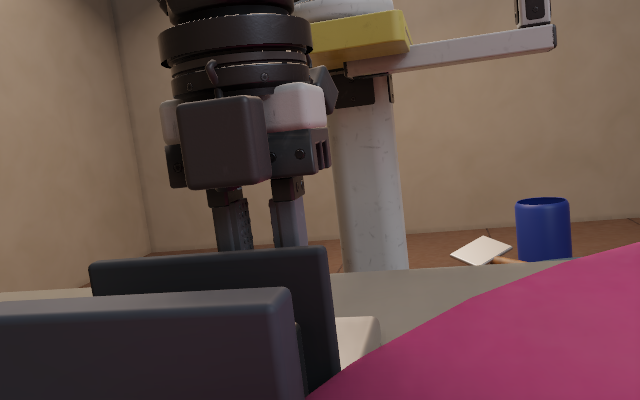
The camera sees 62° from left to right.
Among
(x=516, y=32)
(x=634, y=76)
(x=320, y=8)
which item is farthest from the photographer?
(x=634, y=76)

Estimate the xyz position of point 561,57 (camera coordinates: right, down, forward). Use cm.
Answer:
(174.8, -103.2, 389.1)

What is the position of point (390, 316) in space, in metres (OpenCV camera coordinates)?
(0.048, 0.080, 0.369)

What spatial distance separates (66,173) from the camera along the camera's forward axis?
3.836 meters

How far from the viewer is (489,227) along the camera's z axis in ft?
13.715

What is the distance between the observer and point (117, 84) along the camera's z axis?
455.0 centimetres

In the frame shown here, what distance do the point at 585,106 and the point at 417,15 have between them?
55.05 inches

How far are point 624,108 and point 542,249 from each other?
1853 millimetres

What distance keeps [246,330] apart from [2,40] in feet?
12.830

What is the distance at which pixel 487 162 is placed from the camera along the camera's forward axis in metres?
4.110

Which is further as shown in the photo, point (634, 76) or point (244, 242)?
point (634, 76)

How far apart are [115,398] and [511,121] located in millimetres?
4193

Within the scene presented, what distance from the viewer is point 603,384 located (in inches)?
6.77

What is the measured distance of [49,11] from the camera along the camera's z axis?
381.1cm

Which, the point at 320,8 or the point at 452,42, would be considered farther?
the point at 452,42

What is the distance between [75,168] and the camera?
3935mm

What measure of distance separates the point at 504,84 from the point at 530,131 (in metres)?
0.401

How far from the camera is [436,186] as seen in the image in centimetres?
421.8

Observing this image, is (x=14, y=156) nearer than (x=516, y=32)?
No

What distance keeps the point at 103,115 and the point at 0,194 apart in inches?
49.83

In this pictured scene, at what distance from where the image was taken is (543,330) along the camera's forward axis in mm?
218

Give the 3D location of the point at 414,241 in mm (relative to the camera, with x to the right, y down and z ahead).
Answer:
(710, 312, 4039)

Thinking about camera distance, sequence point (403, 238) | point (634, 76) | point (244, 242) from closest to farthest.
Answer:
point (244, 242)
point (403, 238)
point (634, 76)
